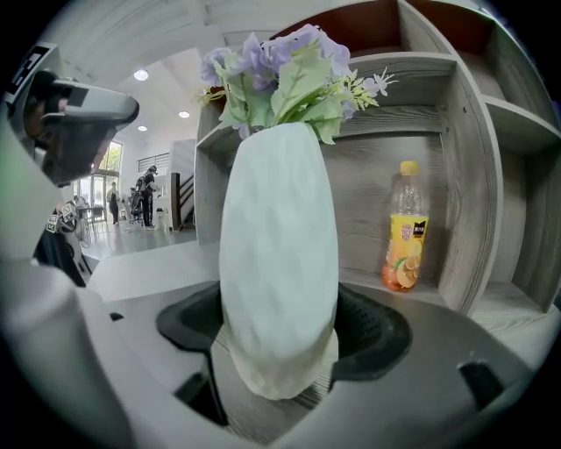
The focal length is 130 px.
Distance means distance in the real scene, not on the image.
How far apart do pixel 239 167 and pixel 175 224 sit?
3.327 meters

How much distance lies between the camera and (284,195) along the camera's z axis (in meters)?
0.062

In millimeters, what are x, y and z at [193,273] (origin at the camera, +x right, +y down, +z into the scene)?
(-187, 110, 243)

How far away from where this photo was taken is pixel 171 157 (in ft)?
7.394

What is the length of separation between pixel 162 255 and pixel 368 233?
52.3 cm

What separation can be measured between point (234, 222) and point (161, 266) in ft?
1.106

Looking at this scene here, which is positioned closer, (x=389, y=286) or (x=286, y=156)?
(x=286, y=156)

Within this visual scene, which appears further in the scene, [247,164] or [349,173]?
[349,173]

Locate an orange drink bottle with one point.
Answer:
[406,231]

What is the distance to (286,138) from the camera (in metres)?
0.064

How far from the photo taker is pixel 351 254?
0.260 metres

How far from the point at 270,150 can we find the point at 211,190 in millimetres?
427

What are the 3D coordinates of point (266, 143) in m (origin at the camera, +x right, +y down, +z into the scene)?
(-0.008, -0.042, 0.065)

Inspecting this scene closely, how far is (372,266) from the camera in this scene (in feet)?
0.769

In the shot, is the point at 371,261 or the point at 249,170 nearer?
the point at 249,170

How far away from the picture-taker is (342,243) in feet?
0.888

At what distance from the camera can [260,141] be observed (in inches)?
2.63

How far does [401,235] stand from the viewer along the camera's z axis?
15.8 centimetres
